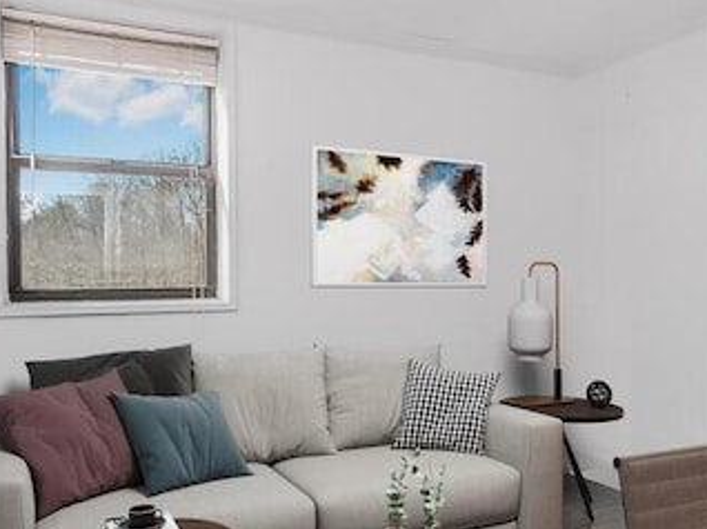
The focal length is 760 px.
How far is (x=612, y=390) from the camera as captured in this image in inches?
173

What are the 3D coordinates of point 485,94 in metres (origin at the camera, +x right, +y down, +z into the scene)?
(0.81, -1.03, 4.57)

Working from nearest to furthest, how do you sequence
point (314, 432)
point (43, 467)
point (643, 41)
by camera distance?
point (43, 467) < point (314, 432) < point (643, 41)

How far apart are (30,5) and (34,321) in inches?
56.2

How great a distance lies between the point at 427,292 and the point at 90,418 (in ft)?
6.75

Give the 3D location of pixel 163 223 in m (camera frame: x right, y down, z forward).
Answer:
(-0.94, -0.20, 3.87)

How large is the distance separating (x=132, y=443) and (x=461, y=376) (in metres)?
1.57

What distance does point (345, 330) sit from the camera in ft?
13.6

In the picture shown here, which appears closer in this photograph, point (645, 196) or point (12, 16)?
point (12, 16)

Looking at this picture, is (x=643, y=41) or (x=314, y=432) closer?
(x=314, y=432)

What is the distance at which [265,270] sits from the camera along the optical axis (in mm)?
3959

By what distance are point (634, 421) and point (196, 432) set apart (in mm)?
2592

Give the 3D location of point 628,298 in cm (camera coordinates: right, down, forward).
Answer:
(163, 21, 439)

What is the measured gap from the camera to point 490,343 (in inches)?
179

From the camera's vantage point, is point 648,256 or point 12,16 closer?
point 12,16

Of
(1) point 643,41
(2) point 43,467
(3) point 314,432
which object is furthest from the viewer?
(1) point 643,41

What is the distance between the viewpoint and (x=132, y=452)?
2.99m

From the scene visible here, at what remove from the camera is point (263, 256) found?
3957 mm

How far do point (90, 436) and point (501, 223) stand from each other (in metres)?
2.68

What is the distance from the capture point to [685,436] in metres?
3.96

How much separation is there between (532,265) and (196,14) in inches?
94.1

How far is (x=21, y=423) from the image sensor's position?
2.81m

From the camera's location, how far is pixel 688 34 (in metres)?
4.01
